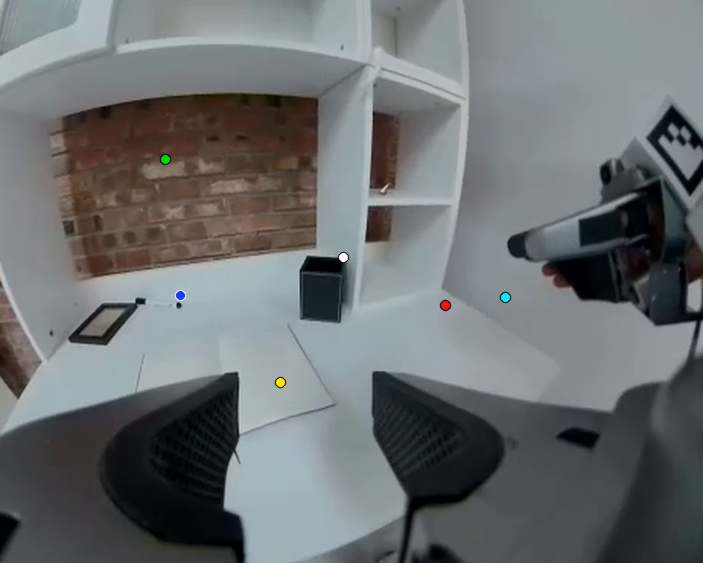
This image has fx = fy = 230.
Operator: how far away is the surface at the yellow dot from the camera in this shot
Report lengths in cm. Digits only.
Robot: 34.6
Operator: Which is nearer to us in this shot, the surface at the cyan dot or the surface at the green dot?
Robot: surface at the green dot
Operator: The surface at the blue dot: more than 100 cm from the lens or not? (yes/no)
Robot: no
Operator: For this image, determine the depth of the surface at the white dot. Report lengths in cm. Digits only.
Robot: 52.9
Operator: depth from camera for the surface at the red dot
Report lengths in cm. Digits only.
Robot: 60.6
